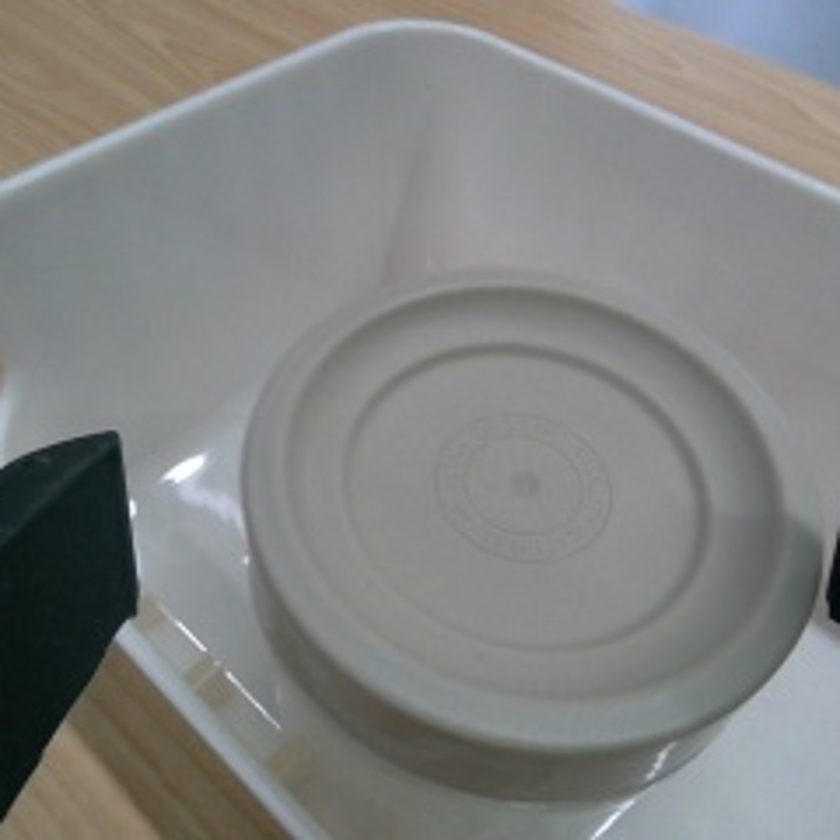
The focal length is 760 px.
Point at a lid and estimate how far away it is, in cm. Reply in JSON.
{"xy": [530, 498], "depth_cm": 10.8}
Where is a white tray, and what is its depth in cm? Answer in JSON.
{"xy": [411, 155], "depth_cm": 20.7}
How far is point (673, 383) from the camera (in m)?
0.12
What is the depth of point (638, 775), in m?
0.09
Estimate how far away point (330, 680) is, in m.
0.09
